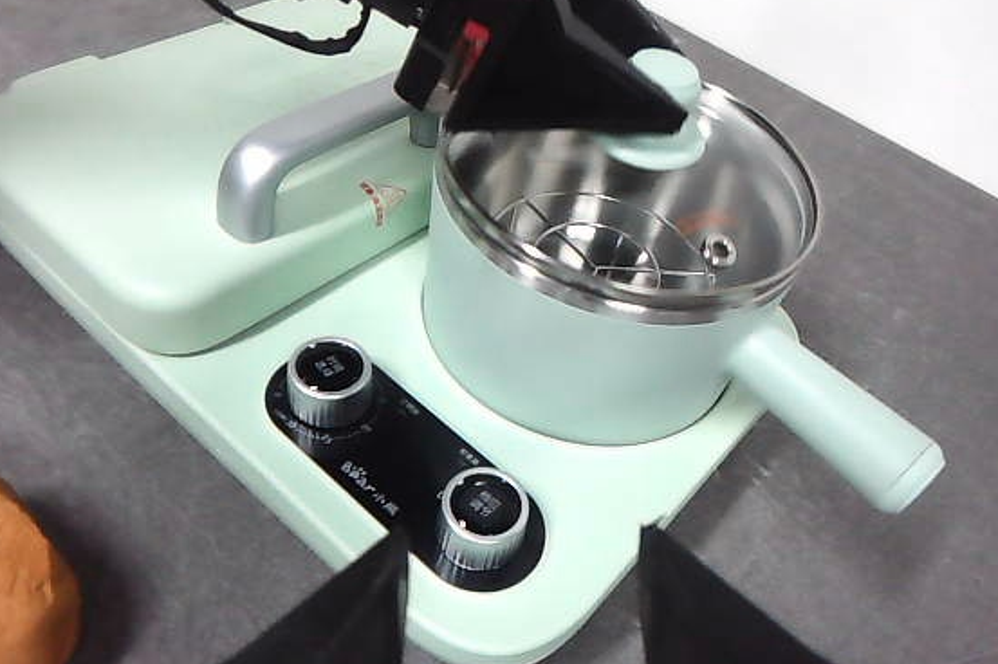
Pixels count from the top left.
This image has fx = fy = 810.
the potato seen at <8, 598> horizontal offset from tool tip	Left: 6.9 in
forward gap from the fingertips along the gripper's pointing direction to the potato seen at <8, 598>	4.9 in
